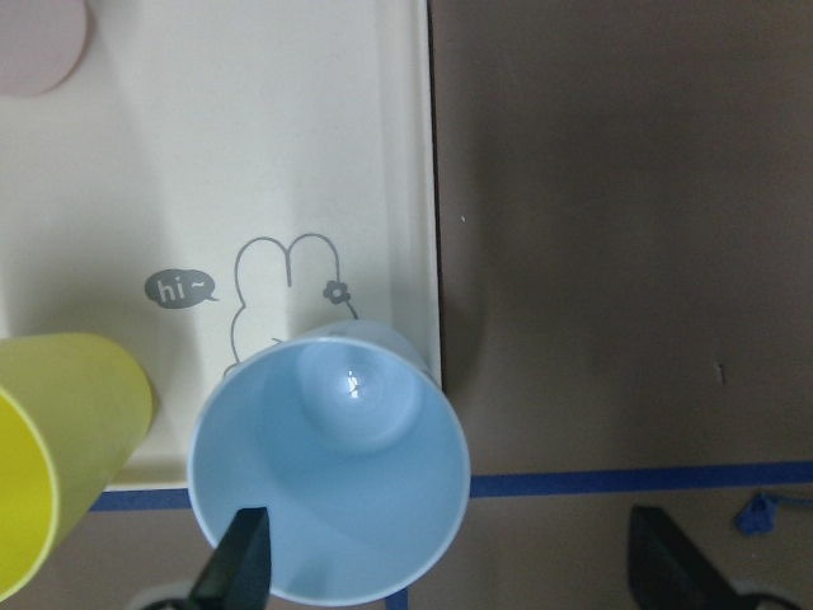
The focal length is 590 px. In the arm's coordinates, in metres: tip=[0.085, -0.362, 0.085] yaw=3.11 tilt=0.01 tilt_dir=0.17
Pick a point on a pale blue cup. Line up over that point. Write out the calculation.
Pale blue cup: at (329, 475)
Where the gripper would land: (454, 515)
Error right in the image ≈ -0.044 m
Error up in the image ≈ -0.011 m (measured in the arm's xy plane; from this camera angle, the point appears above the landing spot)
Image right, in the arm's axes = (cos(yaw), sin(yaw)) = (cos(3.11), sin(3.11)) = (-1.000, 0.032)
Image up, in the arm's axes = (-sin(yaw), cos(yaw)) = (-0.032, -1.000)
Move = error right · image right + error up · image up = -0.044 · (-1.000, 0.032) + (-0.011) · (-0.032, -1.000) = (0.044, 0.010) m
Goal = tip + move = (0.085, -0.362) + (0.044, 0.010) = (0.129, -0.352) m
Distance to move = √(0.044² + 0.010²) = 0.045 m
Already lined up (within 0.02 m)? 0.045 ≥ 0.02, so no
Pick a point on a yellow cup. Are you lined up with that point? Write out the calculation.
Yellow cup: at (65, 445)
Where the gripper would land: (454, 515)
Error right in the image ≈ -0.111 m
Error up in the image ≈ 0.019 m
Image right, in the arm's axes = (cos(yaw), sin(yaw)) = (cos(3.11), sin(3.11)) = (-1.000, 0.032)
Image up, in the arm's axes = (-sin(yaw), cos(yaw)) = (-0.032, -1.000)
Move = error right · image right + error up · image up = -0.111 · (-1.000, 0.032) + 0.019 · (-0.032, -1.000) = (0.110, -0.023) m
Goal = tip + move = (0.085, -0.362) + (0.110, -0.023) = (0.195, -0.385) m
Distance to move = √(0.110² + (-0.023)²) = 0.112 m
Lined up (within 0.02 m)? 0.112 ≥ 0.02, so no
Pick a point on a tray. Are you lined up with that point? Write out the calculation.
Tray: at (253, 128)
Where the gripper would land: (454, 515)
Error right in the image ≈ -0.072 m
Error up in the image ≈ 0.119 m
Image right, in the arm's axes = (cos(yaw), sin(yaw)) = (cos(3.11), sin(3.11)) = (-1.000, 0.032)
Image up, in the arm's axes = (-sin(yaw), cos(yaw)) = (-0.032, -1.000)
Move = error right · image right + error up · image up = -0.072 · (-1.000, 0.032) + 0.119 · (-0.032, -1.000) = (0.068, -0.121) m
Goal = tip + move = (0.085, -0.362) + (0.068, -0.121) = (0.153, -0.483) m
Distance to move = √(0.068² + (-0.121)²) = 0.139 m
Lined up (within 0.02 m)? 0.139 ≥ 0.02, so no
